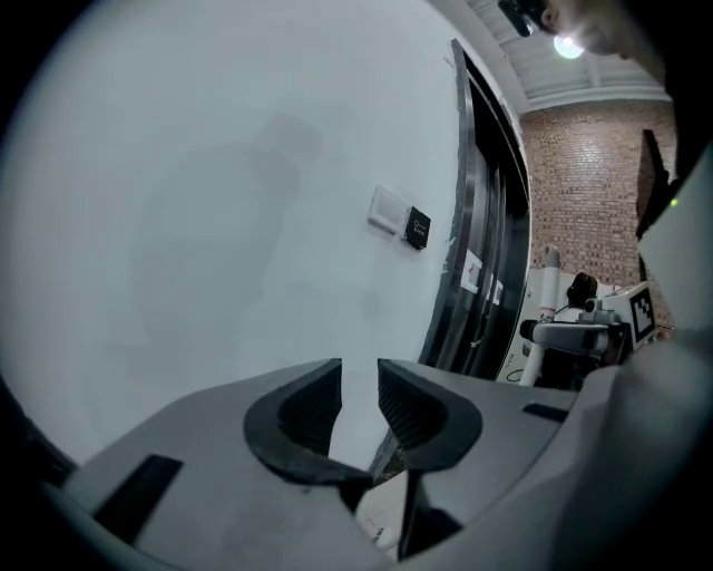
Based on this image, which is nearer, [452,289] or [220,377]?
[220,377]

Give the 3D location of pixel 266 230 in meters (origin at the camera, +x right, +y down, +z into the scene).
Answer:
(-0.141, -0.086, 0.237)

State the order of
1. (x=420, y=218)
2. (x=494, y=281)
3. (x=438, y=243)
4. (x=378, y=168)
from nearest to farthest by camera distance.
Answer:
(x=378, y=168) < (x=420, y=218) < (x=438, y=243) < (x=494, y=281)

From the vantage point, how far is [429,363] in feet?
1.56

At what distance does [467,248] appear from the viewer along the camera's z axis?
1.613 ft

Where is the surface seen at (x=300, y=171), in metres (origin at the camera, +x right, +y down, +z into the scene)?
(-0.097, -0.195, 0.247)

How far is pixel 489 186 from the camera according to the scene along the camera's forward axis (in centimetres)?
100.2

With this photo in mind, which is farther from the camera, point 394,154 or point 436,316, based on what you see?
point 436,316

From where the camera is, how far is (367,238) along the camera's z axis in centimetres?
33.8

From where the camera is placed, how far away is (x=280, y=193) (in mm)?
237

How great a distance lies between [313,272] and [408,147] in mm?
413

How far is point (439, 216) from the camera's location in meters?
0.46

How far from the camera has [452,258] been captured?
47.9 centimetres

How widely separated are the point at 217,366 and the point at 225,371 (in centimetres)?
1.7

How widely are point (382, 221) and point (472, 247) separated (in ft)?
2.79

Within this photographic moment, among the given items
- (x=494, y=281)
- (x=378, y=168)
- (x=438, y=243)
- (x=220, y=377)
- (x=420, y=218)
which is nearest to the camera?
(x=220, y=377)

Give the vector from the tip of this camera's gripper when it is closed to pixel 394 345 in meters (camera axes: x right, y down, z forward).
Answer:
(0.091, 0.105, 0.316)

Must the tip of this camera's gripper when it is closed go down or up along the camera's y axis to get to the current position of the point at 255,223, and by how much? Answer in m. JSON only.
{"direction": "up", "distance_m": 0.148}

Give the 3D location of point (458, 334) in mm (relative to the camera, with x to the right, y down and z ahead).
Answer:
(681, 327, 1012)

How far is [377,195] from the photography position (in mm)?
332

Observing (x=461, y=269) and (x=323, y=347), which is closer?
(x=323, y=347)

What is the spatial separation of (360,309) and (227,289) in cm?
24.7

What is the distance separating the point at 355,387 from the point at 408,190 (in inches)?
20.09

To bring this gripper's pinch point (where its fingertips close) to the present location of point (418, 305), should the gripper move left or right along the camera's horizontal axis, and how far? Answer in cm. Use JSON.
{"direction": "right", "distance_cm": 16.3}

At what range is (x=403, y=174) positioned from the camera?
36.8cm

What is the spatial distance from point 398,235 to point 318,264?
208mm

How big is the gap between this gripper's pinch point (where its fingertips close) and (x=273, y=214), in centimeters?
25.2
